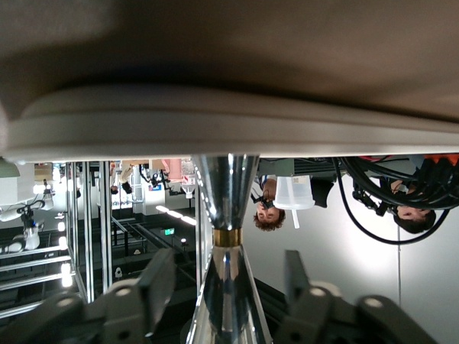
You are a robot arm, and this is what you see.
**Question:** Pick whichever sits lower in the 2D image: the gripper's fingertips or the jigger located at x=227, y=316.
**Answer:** the jigger located at x=227, y=316

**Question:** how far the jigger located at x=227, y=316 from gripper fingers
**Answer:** approximately 0.06 m

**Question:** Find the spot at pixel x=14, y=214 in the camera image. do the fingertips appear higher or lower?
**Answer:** lower

